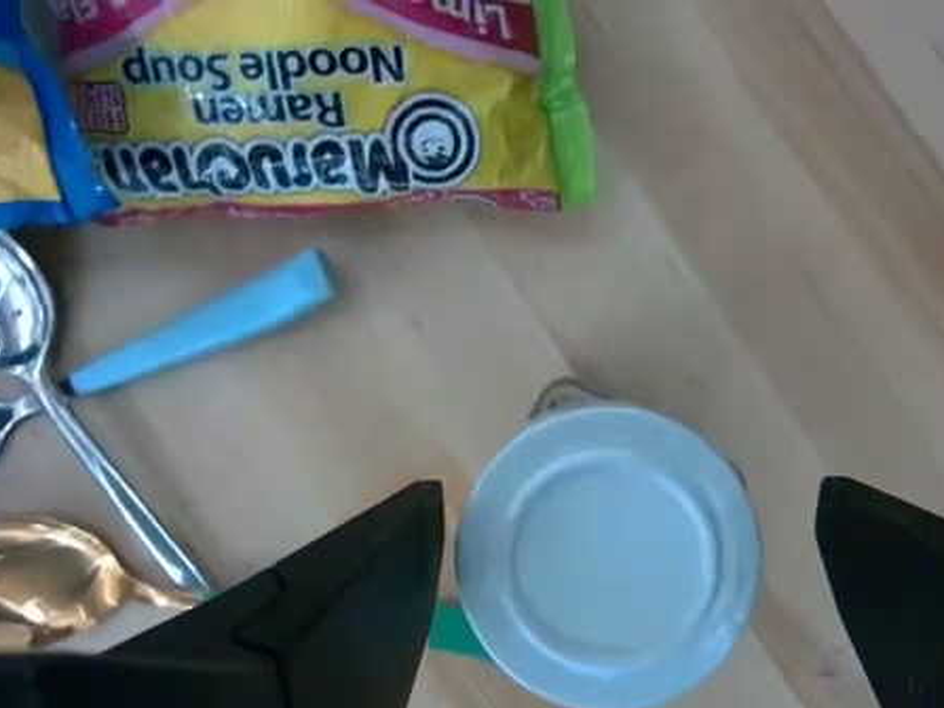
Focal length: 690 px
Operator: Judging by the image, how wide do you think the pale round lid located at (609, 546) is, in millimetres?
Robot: Looks like 43 millimetres.
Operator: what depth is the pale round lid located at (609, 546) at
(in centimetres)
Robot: 9.7 centimetres from the camera.
